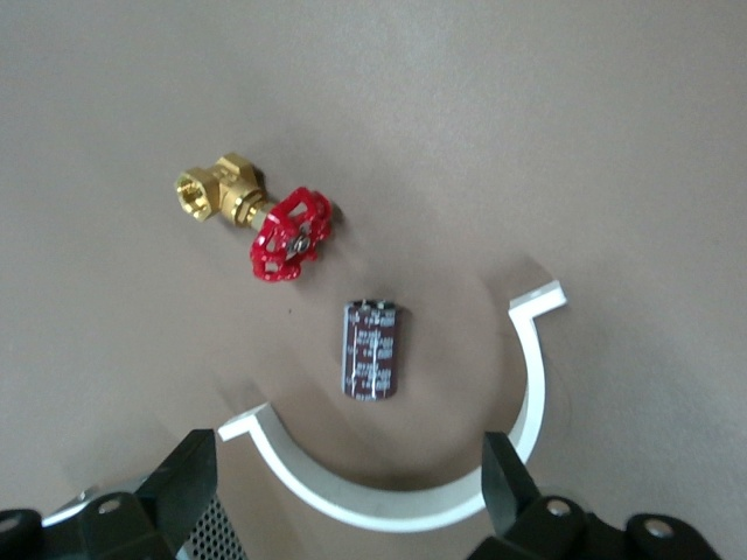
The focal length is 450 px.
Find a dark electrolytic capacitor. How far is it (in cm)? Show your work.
Position in the image: (375, 348)
Opposite edges: (342, 349), (396, 351)
Span in pixels = √((396 − 342)² + (351 − 349)²) = 54 px
Physical span ≈ 2.7 cm
Distance = focal length × physical span / span in pixels = 450 × 2.7 / 54 = 22.5 cm
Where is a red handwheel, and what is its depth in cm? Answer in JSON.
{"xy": [300, 244], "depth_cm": 22.0}
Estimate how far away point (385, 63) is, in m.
0.23
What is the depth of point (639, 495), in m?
0.23
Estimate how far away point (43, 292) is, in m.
0.30
